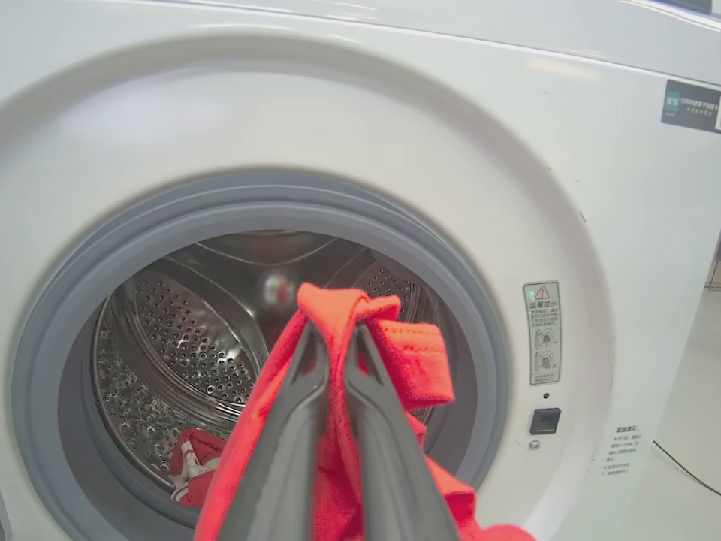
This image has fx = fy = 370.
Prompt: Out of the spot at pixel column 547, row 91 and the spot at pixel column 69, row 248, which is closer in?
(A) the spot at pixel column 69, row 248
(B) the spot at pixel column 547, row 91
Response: A

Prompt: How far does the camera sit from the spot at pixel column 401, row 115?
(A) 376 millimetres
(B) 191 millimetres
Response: B

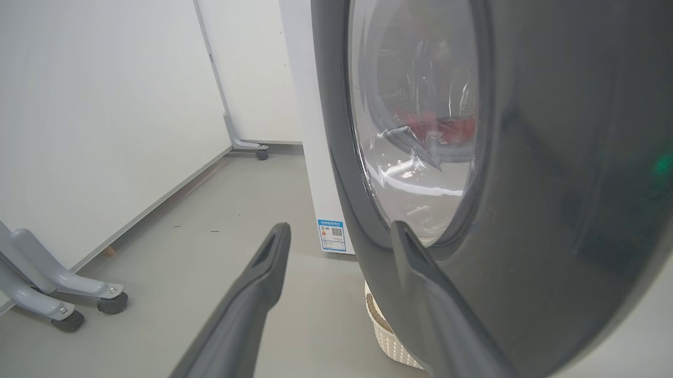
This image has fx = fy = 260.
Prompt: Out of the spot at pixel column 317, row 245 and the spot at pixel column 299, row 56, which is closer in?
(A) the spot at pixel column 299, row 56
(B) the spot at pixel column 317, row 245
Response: A

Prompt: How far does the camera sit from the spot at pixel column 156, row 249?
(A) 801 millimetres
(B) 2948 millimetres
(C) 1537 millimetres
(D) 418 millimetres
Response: A

